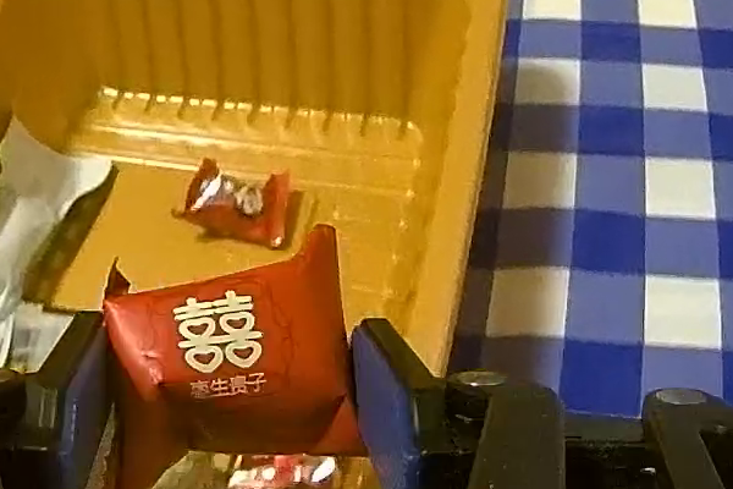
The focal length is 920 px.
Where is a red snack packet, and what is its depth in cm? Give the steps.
Location: (231, 208)
Edges: (187, 190), (290, 212)
Apparent size = √((290 − 187)² + (212 − 190)²) = 105 px
True size ≈ 4.0 cm
Distance from the camera = focal length × true size ÷ apparent size = 920 × 4.0 ÷ 105 = 35.0 cm
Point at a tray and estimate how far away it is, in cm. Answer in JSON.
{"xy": [353, 70], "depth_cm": 37.6}
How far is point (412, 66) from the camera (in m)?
0.365
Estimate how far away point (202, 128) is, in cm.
39.7
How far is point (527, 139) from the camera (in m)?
0.355
